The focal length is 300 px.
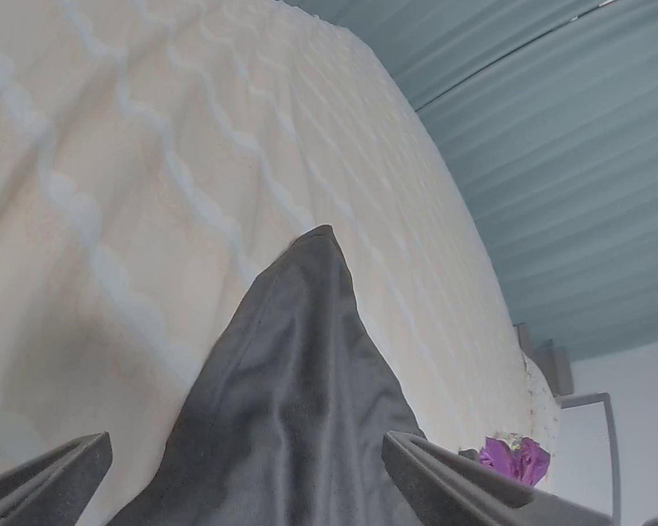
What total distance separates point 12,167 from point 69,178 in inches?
1.10

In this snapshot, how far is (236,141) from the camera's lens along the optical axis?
0.209 meters

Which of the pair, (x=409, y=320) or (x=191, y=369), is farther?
(x=409, y=320)

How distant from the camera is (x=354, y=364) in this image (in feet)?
0.731

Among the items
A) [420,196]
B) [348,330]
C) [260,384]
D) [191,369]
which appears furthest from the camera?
[420,196]

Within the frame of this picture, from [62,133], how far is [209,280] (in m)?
0.112

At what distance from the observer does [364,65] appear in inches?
29.15

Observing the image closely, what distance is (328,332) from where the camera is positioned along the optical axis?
0.612 ft

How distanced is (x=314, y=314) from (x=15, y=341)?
0.161m

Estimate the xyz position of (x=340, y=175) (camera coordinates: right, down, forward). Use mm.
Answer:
(15, -95, 327)

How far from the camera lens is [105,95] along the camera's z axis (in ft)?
0.426

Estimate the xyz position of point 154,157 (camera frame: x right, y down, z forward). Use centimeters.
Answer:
(-9.6, -6.4, 14.6)

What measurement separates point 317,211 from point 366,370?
0.452 feet

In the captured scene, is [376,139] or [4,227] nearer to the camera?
[4,227]

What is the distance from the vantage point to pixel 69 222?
0.320 ft

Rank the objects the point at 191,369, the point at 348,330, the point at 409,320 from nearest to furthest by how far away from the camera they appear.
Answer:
the point at 191,369 → the point at 348,330 → the point at 409,320

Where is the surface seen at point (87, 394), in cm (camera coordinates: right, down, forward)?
(-9.2, 5.2, 8.3)

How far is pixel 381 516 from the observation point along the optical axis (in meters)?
0.195

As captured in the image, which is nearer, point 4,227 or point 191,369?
point 4,227

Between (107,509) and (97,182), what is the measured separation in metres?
0.151

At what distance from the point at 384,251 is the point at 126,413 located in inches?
11.75

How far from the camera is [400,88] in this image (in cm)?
130.4

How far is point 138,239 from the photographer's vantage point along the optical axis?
0.407 ft
